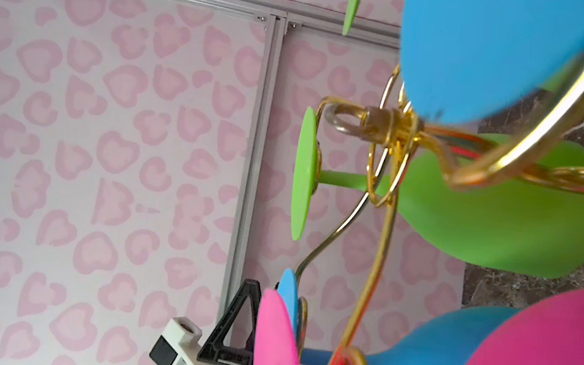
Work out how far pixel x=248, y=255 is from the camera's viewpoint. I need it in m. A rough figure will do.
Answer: 0.75 metres.
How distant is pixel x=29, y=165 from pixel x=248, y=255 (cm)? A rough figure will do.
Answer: 40 centimetres.
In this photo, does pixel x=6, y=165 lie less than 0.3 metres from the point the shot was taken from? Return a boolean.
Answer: False
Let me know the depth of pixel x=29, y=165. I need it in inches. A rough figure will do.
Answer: 29 inches.
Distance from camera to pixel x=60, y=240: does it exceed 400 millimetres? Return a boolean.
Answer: True
